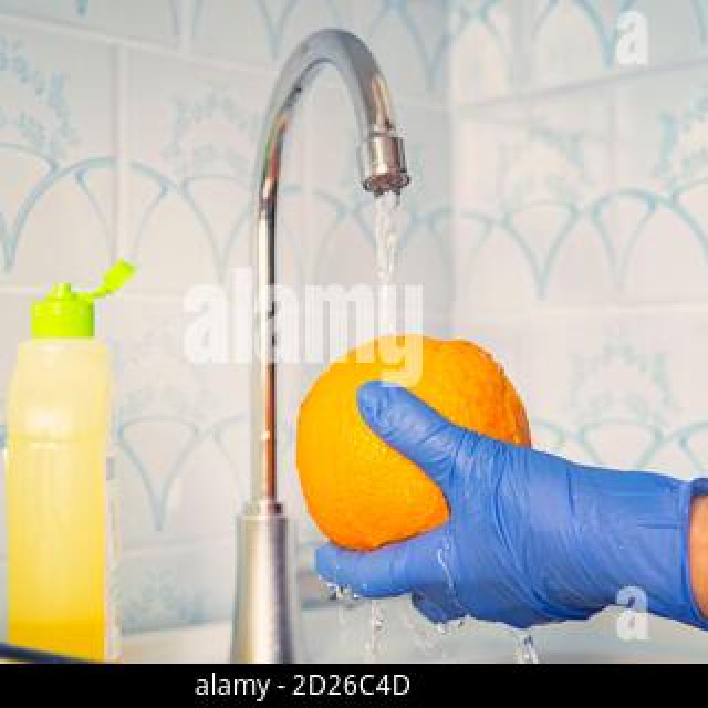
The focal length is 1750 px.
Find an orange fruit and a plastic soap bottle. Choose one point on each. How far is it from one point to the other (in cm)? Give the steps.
Orange fruit: at (375, 470), depth ≈ 83.6 cm
Plastic soap bottle: at (65, 481), depth ≈ 84.4 cm
Difference across the image ≈ 14.9 cm
Depth difference = 84.4 - 83.6 = 0.8 cm
Straight-line distance = √(difference across the image² + depth difference²) = √(14.9² + 0.8²) = 14.9 cm
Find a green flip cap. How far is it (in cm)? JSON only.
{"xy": [76, 306], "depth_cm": 85.0}
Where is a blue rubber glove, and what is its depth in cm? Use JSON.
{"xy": [525, 529], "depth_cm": 84.1}
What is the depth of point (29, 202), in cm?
97.2
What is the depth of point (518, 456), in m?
0.84
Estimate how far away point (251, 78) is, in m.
1.08
